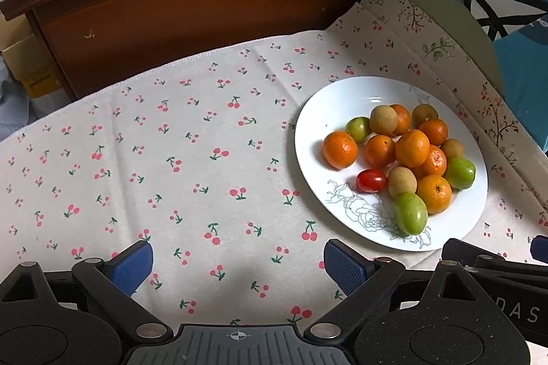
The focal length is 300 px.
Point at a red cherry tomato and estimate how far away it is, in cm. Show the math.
Pixel: (370, 181)
Endpoints: (371, 168), (371, 193)
Apparent span = 193 - 168 = 25 px
Real span ≈ 2.0 cm
Depth = focal length × real span / apparent span = 300 × 2.0 / 25 = 24.0 cm
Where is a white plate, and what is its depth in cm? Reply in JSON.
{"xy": [337, 104], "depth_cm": 28.8}
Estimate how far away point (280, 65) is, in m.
0.338
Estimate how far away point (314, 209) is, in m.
0.237
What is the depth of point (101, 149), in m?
0.285
